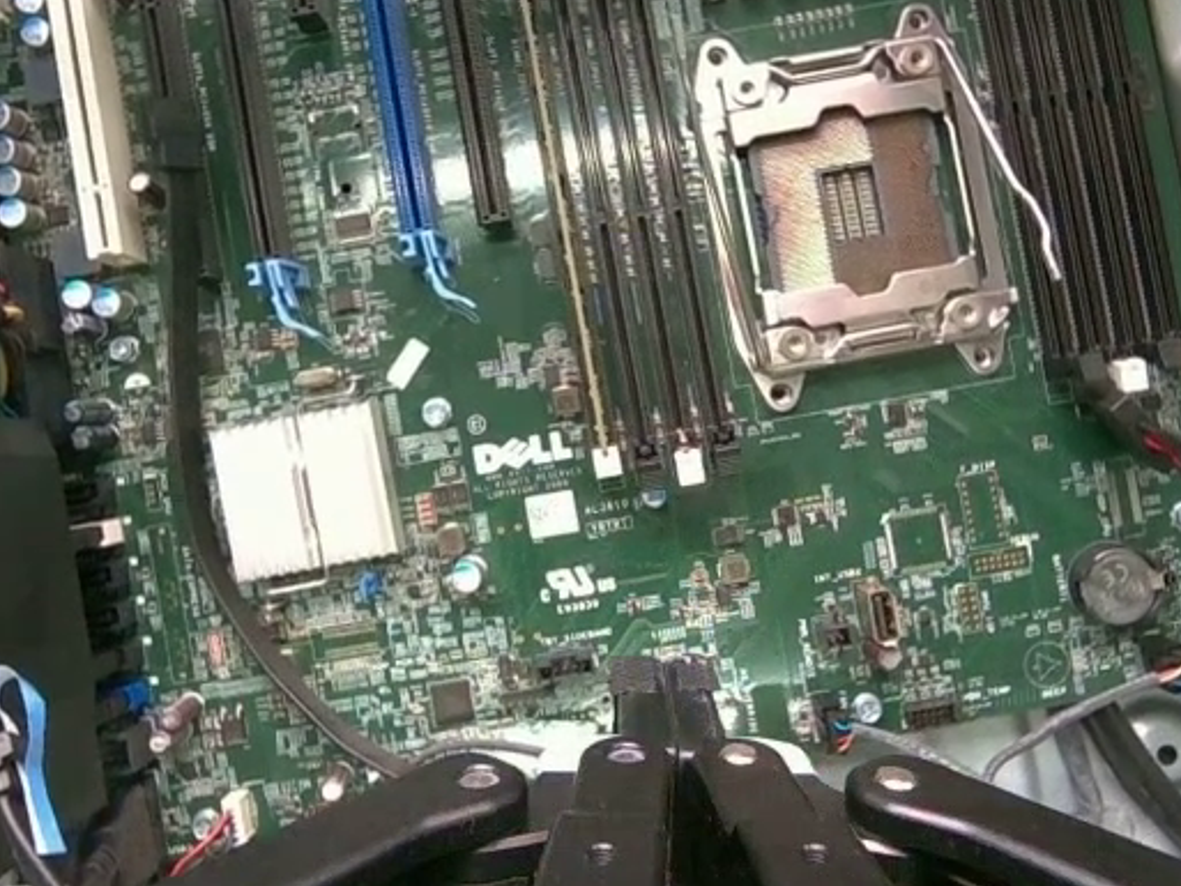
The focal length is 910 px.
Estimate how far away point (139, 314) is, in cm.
24.9
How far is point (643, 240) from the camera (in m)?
0.245
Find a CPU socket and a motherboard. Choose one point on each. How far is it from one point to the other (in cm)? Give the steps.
CPU socket: at (846, 162), depth ≈ 24.5 cm
Motherboard: at (682, 215), depth ≈ 24.5 cm
Offset across the image ≈ 4.6 cm
Depth offset = 24.5 - 24.5 = 0.0 cm
Distance = √(offset across the image² + depth offset²) = √(4.6² + 0.0²) = 4.6 cm
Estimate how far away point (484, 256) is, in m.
0.248
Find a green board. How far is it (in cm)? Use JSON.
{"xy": [954, 489], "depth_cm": 24.5}
